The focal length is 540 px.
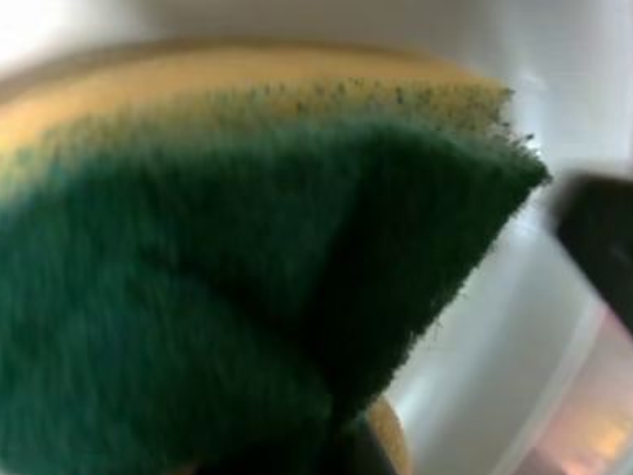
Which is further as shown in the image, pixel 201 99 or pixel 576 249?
pixel 576 249

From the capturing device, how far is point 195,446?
0.080 metres

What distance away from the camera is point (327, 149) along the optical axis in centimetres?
7.4

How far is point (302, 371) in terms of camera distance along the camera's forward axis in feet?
0.260

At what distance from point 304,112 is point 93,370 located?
0.048 m

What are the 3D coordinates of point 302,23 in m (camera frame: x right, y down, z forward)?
(-0.002, -0.034, 0.083)

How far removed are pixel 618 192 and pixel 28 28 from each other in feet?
0.344

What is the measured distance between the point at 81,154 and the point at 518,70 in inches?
3.41

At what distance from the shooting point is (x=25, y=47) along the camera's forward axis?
6.8 centimetres

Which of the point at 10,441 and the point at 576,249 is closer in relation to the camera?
the point at 10,441

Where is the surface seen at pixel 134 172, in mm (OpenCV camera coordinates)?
(-25, -9, 71)

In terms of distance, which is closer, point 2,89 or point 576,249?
point 2,89

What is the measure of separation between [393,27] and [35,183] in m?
0.063

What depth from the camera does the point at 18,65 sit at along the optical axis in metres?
0.069

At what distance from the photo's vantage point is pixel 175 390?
7.8cm

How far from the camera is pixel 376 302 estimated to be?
0.077 m

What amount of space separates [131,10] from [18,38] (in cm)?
1.5

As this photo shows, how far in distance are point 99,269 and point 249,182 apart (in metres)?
0.024

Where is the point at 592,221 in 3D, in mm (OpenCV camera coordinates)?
(56, -3, 110)

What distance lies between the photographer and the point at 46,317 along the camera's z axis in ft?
0.247

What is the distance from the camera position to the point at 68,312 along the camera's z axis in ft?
0.247
